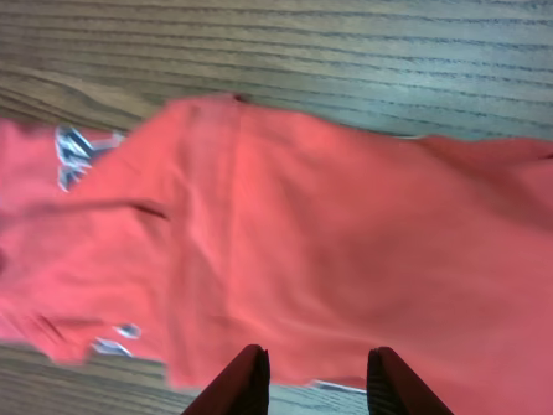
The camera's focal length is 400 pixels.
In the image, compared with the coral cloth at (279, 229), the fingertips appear lower.
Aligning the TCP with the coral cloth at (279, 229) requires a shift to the left.
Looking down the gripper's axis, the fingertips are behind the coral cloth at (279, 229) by 5 in.
